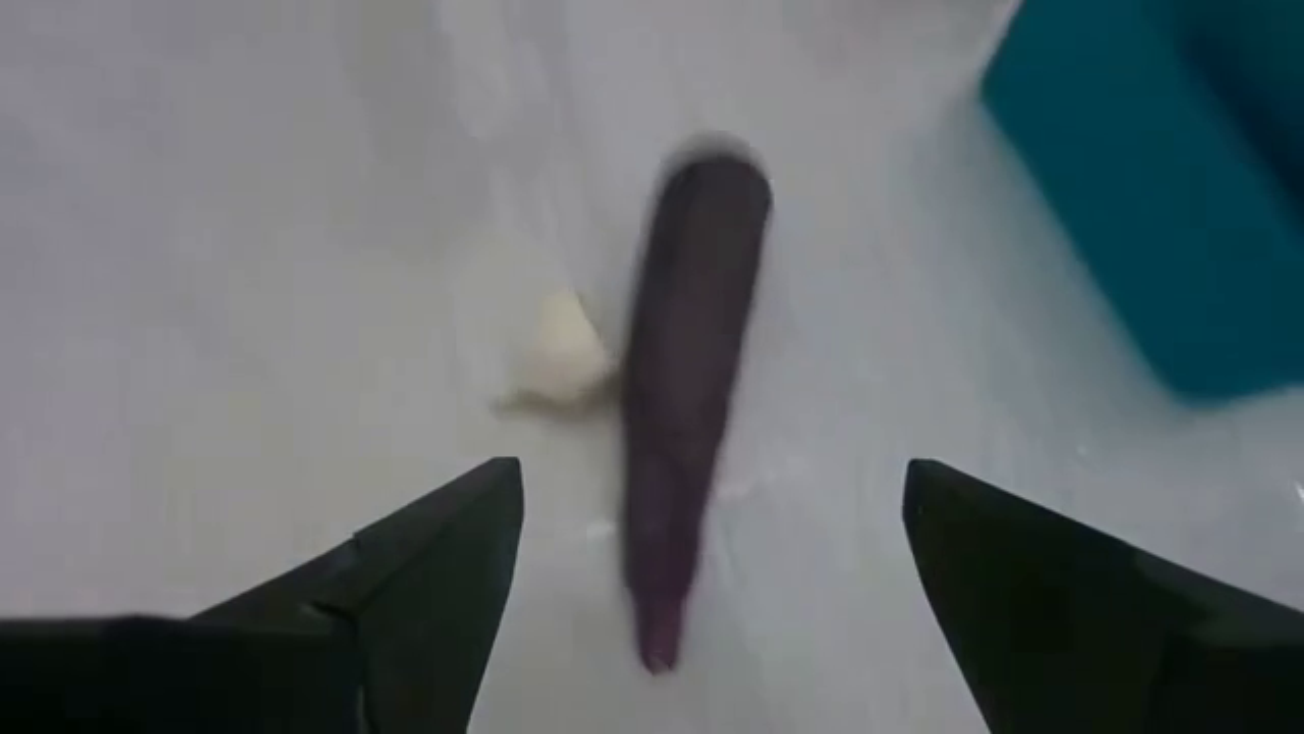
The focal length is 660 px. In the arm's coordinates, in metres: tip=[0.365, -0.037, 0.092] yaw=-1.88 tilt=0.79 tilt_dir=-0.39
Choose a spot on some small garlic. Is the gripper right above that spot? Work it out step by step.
Small garlic: at (555, 353)
Spot straight below the gripper: (672, 551)
Offset right in the picture ≈ -0.033 m
Offset up in the picture ≈ 0.052 m
Picture right, in the arm's axes = (cos(yaw), sin(yaw)) = (cos(-1.88), sin(-1.88)) = (-0.304, -0.953)
Picture up, in the arm's axes = (-sin(yaw), cos(yaw)) = (0.953, -0.304)
Move = offset right × picture right + offset up × picture up = -0.033 × (-0.304, -0.953) + 0.052 × (0.953, -0.304) = (0.060, 0.016) m
Target = tip + move = (0.365, -0.037) + (0.060, 0.016) = (0.425, -0.021) m
Length of the move = √(0.060² + 0.016²) = 0.062 m
Lined up (within 0.02 m)? 0.062 ≥ 0.02, so no
